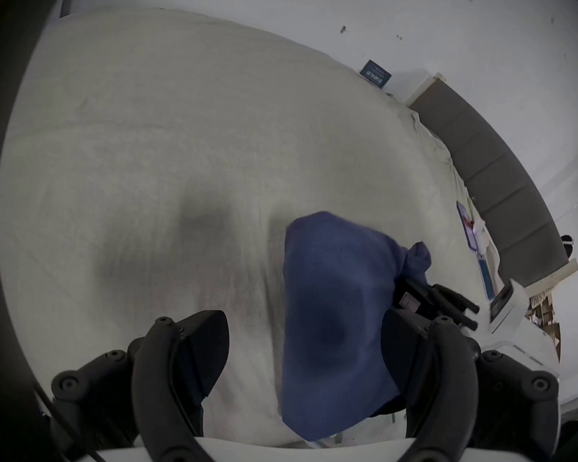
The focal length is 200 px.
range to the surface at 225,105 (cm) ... 23.1
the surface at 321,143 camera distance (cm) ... 28.8
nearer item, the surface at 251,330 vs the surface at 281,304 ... surface at 251,330
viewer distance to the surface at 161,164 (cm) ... 16.0
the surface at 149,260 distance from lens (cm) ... 12.9
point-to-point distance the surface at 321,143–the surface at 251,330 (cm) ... 26.6
